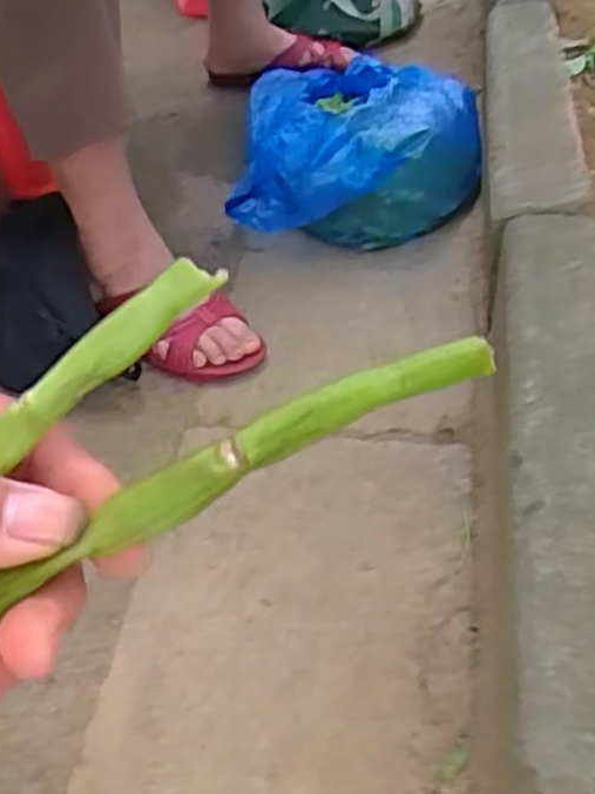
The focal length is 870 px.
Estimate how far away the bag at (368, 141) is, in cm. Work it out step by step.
Edges: (244, 152), (481, 152)
True size ≈ 27.4 cm
Size in the image = 481 − 244 = 237 px
Distance = focal length × true size ÷ size in the image = 870 × 27.4 ÷ 237 = 100.6 cm
